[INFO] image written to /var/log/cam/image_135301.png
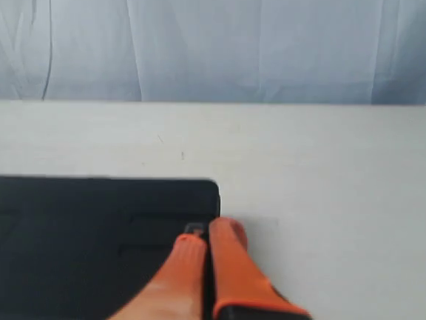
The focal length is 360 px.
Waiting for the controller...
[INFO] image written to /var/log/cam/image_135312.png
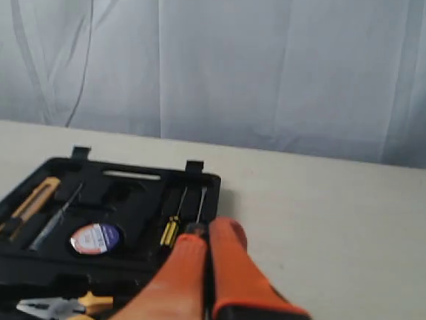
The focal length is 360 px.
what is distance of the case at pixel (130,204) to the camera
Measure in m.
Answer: 0.496
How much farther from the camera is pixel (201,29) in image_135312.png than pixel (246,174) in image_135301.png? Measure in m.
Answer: 0.231
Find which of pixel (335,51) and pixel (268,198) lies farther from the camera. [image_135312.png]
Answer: pixel (335,51)
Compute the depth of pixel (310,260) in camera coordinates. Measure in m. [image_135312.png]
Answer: 0.431
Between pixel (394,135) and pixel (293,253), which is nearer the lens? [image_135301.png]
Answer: pixel (293,253)
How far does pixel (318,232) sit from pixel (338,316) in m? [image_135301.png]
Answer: 0.097
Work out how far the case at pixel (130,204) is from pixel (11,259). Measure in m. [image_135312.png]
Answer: 0.154
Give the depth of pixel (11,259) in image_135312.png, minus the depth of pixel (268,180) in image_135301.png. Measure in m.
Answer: -0.074
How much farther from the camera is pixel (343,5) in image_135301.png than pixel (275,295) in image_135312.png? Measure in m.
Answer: 0.555
